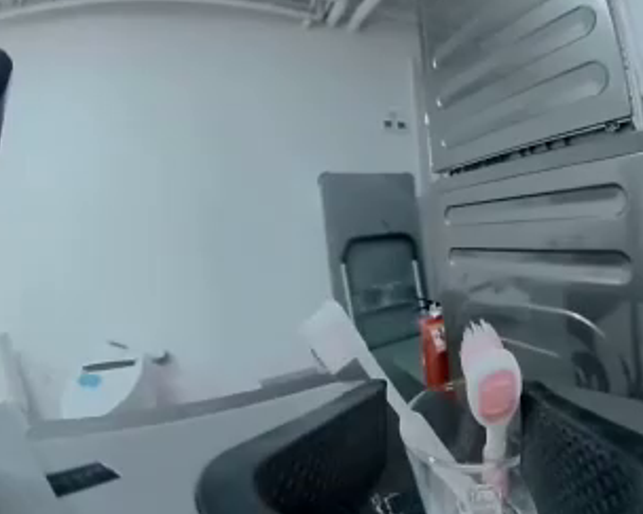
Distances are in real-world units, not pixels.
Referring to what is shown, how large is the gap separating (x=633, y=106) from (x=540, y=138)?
157mm

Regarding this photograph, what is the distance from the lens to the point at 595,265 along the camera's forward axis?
12.95 inches

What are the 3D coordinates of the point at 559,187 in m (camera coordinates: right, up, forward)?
(0.339, 0.101, 0.369)

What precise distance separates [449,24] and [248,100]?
5.406ft

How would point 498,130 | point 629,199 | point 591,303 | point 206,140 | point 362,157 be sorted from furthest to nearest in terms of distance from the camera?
point 362,157
point 206,140
point 498,130
point 591,303
point 629,199

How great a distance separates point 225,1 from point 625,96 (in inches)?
88.73

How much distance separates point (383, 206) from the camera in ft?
6.660

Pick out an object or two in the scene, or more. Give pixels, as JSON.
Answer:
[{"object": "pink-headed toothbrush", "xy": [489, 396]}, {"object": "clear glass tumbler", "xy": [476, 508]}]

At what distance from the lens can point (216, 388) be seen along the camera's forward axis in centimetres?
191.6

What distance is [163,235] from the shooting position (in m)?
1.867

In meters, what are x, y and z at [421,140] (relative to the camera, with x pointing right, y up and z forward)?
(0.704, 0.873, 2.218)

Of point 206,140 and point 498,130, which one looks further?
point 206,140

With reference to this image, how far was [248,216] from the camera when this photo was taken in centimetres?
196.5

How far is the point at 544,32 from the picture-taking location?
13.22 inches

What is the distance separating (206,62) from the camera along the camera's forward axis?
1895 millimetres

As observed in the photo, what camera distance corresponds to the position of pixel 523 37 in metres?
0.377

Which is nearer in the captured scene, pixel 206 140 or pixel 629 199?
pixel 629 199

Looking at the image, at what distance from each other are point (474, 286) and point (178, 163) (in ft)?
5.935
